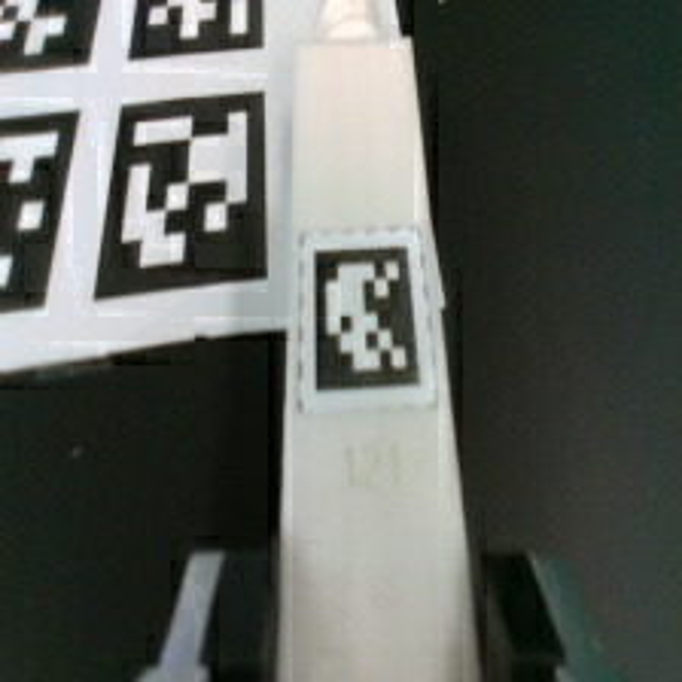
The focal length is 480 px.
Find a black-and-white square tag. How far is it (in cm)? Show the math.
Location: (187, 178)
Edges: (112, 197), (264, 194)
Apparent span = sqrt((264 - 112)^2 + (197 - 194)^2) = 152 px
Physical span: about 4.8 cm
Distance from the camera = focal length * physical span / apparent span = 480 * 4.8 / 152 = 15.2 cm
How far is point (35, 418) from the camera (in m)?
0.127
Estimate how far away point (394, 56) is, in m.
0.114
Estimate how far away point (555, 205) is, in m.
0.153
